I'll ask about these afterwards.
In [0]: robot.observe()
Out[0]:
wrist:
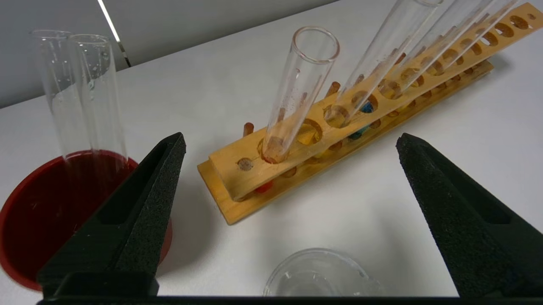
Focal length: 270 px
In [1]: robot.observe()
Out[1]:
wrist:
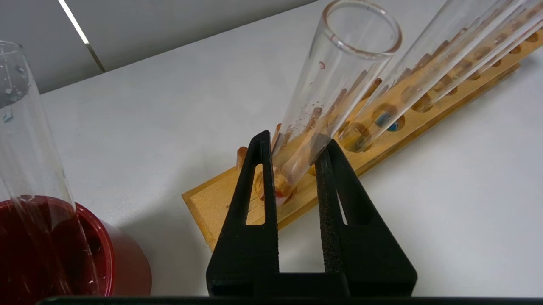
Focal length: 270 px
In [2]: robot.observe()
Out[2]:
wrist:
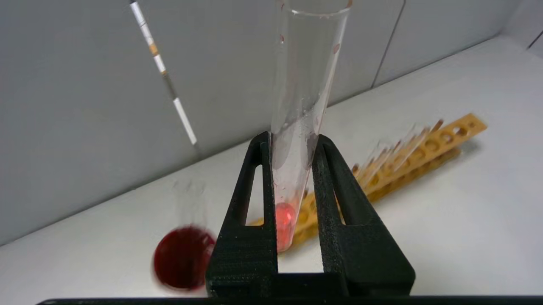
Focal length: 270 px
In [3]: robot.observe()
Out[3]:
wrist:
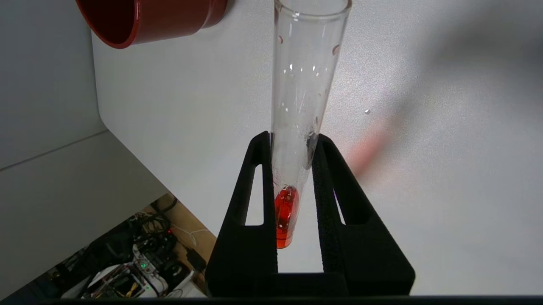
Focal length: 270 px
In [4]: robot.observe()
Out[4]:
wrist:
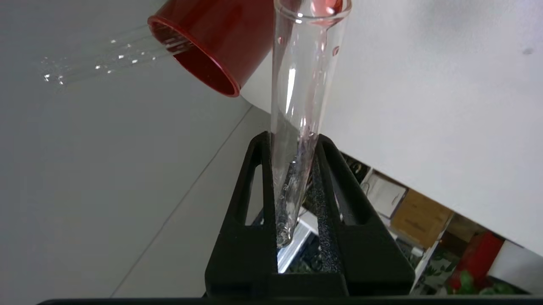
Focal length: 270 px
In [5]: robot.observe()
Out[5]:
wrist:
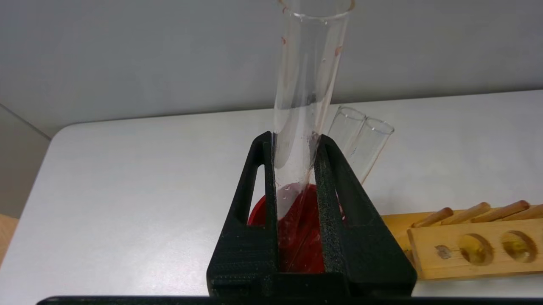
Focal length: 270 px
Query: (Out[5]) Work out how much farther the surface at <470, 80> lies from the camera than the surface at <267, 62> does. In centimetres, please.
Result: ~4.8 centimetres
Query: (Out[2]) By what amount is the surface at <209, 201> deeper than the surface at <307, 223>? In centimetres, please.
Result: ~11.7 centimetres
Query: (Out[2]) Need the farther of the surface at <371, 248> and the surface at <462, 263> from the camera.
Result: the surface at <462, 263>
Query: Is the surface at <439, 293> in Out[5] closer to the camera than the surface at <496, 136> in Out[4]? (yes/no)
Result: no
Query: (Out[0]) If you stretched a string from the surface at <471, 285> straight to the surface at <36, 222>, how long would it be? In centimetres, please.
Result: ~22.1 centimetres
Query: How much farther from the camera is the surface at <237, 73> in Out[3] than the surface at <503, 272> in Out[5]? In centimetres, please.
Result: 7.6 centimetres
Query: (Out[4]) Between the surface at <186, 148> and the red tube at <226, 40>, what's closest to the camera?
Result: the red tube at <226, 40>
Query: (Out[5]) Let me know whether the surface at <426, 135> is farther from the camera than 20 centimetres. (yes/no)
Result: yes
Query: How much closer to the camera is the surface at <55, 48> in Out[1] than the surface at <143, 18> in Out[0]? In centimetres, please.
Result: 5.6 centimetres
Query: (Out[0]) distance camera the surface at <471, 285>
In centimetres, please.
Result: ~7.7 centimetres
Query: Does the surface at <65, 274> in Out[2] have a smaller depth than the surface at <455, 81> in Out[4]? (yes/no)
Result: no
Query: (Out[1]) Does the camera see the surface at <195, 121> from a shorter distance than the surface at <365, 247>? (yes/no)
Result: no
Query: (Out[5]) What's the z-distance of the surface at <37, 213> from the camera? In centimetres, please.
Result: ~31.8 centimetres
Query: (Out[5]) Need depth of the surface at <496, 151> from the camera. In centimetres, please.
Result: ~33.0 centimetres
